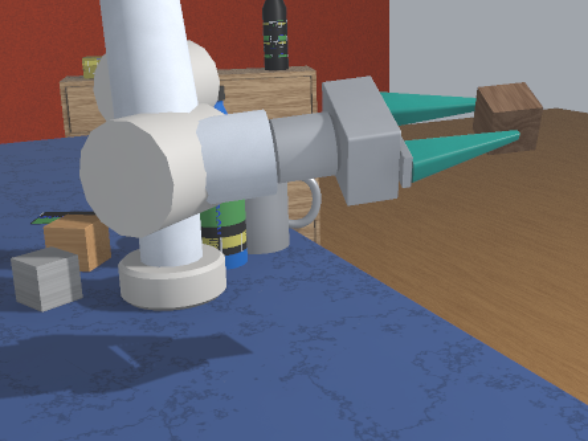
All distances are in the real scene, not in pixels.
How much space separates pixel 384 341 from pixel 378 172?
171mm

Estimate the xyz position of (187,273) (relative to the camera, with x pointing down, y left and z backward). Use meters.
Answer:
(0.046, 0.093, -0.700)

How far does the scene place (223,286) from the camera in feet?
2.410

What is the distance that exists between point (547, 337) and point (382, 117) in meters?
1.970

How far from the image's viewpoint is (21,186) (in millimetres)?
1200

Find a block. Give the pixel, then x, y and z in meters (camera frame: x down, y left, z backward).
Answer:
(47,278), at (0.052, 0.220, -0.710)

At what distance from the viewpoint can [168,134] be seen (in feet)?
1.595

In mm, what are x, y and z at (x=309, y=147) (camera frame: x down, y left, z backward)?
(-47, -10, -517)

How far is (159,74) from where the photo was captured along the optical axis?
1.722 ft

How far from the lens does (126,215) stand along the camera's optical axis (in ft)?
1.640

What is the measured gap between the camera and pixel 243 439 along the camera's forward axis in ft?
1.634

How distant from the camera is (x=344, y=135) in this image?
1.651ft

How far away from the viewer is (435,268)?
2.918 m
